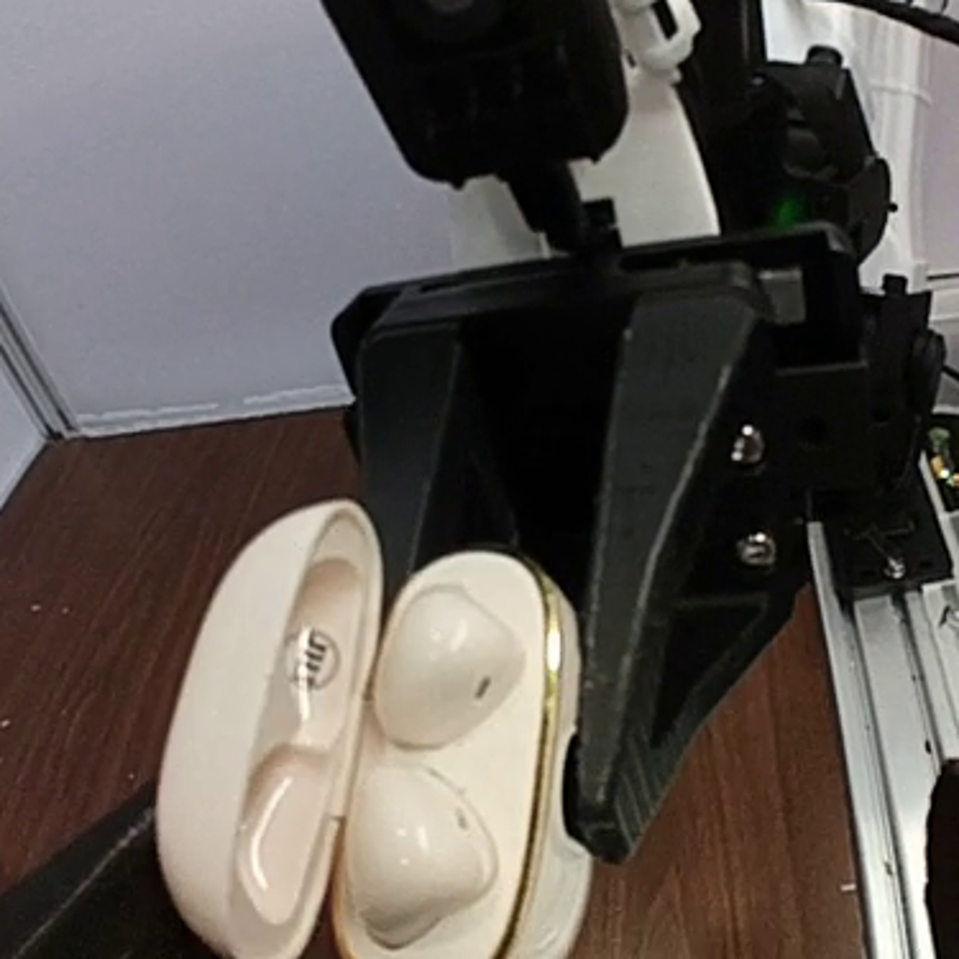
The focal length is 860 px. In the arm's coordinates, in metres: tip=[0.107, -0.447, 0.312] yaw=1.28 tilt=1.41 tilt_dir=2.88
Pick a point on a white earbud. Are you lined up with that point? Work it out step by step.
White earbud: at (451, 658)
Going straight down, the gripper lands at: (580, 817)
Error right in the image: about -0.010 m
Error up in the image: about 0.008 m
Image right, in the arm's axes = (cos(yaw), sin(yaw)) = (cos(1.28), sin(1.28)) = (0.287, 0.958)
Image up, in the arm's axes = (-sin(yaw), cos(yaw)) = (-0.958, 0.287)
Move = error right * image right + error up * image up = -0.010 * (0.287, 0.958) + 0.008 * (-0.958, 0.287) = (-0.011, -0.007) m
Goal = tip + move = (0.107, -0.447) + (-0.011, -0.007) = (0.096, -0.454) m
Distance to move = sqrt((-0.011)^2 + (-0.007)^2) = 0.013 m
Lined up (within 0.02 m)? 0.013 < 0.02, so yes
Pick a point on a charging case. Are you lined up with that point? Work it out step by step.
Charging case: at (456, 863)
Going straight down, the gripper lands at: (580, 817)
Error right in the image: about -0.008 m
Error up in the image: about -0.014 m
Image right, in the arm's axes = (cos(yaw), sin(yaw)) = (cos(1.28), sin(1.28)) = (0.287, 0.958)
Image up, in the arm's axes = (-sin(yaw), cos(yaw)) = (-0.958, 0.287)
Move = error right * image right + error up * image up = -0.008 * (0.287, 0.958) + (-0.014) * (-0.958, 0.287) = (0.011, -0.012) m
Goal = tip + move = (0.107, -0.447) + (0.011, -0.012) = (0.118, -0.459) m
Distance to move = sqrt(0.011^2 + (-0.012)^2) = 0.016 m
Lined up (within 0.02 m)? 0.016 < 0.02, so yes
